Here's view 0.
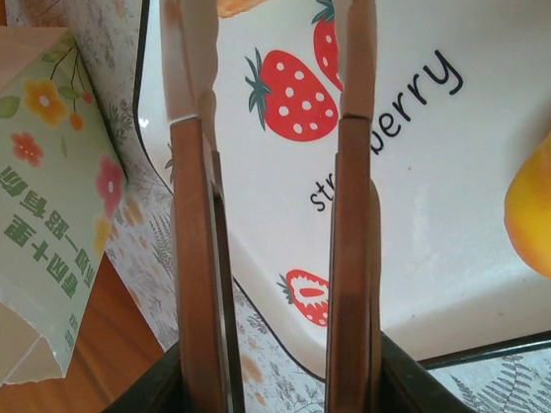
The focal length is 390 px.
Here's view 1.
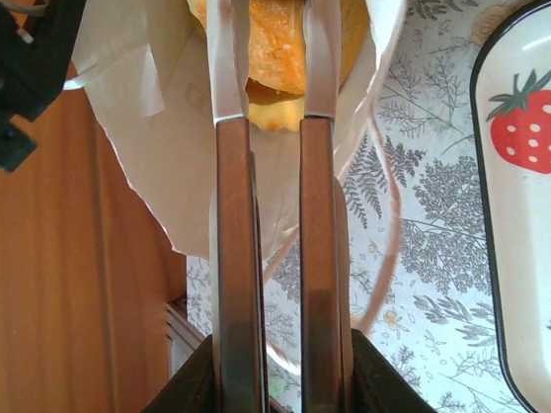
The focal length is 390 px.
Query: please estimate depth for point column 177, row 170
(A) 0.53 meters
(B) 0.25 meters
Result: B
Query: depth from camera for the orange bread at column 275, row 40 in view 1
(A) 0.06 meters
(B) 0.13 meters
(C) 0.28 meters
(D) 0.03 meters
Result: B
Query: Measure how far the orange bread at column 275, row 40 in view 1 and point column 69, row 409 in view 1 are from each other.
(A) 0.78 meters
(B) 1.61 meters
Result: A
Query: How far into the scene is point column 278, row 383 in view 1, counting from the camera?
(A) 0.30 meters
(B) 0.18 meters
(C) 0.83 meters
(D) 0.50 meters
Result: D
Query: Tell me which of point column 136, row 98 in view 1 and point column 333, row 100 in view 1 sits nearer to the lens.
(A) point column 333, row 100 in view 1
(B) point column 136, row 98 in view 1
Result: A
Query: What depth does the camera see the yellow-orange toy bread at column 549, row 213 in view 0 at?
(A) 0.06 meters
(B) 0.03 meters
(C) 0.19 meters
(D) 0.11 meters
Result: D
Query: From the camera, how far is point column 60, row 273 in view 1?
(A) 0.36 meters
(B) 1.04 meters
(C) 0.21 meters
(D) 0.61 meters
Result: D
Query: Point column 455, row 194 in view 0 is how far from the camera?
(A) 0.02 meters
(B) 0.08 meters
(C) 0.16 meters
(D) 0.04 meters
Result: C
